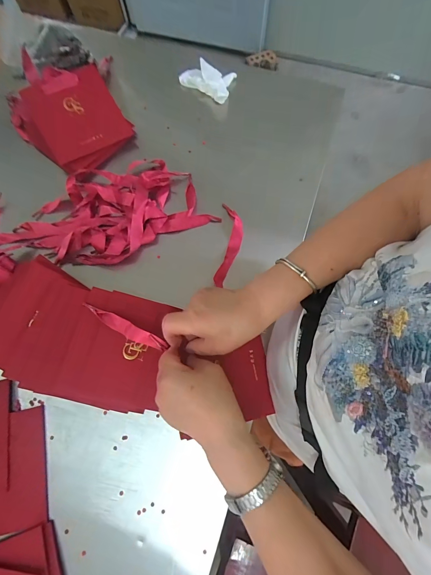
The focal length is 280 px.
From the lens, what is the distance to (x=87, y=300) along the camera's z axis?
38.9 centimetres

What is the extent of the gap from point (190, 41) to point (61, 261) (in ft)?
6.94

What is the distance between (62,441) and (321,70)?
2.32 meters

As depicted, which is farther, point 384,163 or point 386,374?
point 384,163

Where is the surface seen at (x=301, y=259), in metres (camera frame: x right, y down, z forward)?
(0.094, -0.030, 0.307)

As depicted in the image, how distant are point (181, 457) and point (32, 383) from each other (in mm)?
216

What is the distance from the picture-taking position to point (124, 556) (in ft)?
1.13

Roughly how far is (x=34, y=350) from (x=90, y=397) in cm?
9.7

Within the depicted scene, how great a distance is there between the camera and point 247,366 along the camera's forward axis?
15.77 inches

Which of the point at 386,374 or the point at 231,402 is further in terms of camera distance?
the point at 231,402

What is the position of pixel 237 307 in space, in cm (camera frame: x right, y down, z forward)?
(2.4, 2.1, 30.4)

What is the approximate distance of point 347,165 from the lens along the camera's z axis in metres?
1.50

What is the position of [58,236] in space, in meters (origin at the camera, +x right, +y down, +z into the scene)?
(-0.262, -0.085, 0.470)

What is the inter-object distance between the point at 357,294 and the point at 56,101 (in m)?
0.57

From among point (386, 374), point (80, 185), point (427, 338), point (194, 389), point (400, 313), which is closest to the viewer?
point (427, 338)

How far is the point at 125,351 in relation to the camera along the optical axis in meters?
0.38

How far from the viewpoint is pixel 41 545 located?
1.120ft

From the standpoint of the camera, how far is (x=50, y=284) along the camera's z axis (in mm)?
390

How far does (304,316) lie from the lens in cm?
33.3

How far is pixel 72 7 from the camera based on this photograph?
5.689 ft

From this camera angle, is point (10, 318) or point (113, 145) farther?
point (113, 145)

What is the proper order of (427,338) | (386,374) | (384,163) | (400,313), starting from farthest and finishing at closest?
(384,163)
(386,374)
(400,313)
(427,338)

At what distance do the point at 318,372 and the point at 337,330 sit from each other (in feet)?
0.14
